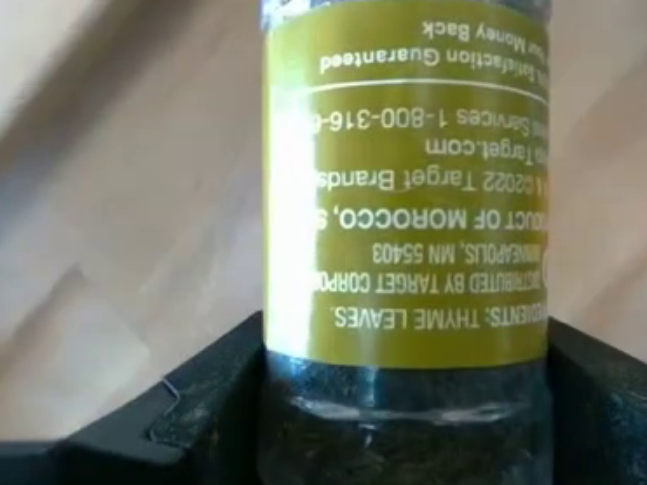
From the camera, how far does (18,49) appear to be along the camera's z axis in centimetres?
15.6

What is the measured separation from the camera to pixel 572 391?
0.248 ft

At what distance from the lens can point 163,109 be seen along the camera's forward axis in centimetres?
19.6

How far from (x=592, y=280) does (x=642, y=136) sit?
47 millimetres

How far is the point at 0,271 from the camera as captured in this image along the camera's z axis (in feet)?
0.690

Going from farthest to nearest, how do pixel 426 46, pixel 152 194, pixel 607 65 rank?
pixel 152 194 → pixel 607 65 → pixel 426 46

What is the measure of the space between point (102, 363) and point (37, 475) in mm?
184

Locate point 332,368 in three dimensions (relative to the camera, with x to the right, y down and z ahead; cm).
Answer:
(0.1, 1.5, 6.9)

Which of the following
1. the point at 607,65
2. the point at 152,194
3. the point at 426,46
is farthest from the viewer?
the point at 152,194

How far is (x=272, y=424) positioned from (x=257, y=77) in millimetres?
140

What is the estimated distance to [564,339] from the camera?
86 mm

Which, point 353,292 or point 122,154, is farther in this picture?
point 122,154

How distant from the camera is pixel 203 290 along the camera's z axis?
0.647 feet

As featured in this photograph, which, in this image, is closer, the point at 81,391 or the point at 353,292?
the point at 353,292

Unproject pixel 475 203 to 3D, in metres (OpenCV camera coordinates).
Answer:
(0.018, -0.005, 0.068)

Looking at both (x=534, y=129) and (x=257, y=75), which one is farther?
(x=257, y=75)

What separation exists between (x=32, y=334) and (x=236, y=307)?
3.13 inches

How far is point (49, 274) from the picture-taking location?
0.679 ft

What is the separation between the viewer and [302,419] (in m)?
0.071

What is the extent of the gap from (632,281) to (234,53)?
0.148 m

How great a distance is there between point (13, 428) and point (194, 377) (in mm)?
178

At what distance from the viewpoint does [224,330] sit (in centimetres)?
19.7

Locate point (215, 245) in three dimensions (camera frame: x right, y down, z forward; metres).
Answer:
(-0.037, 0.001, 0.196)
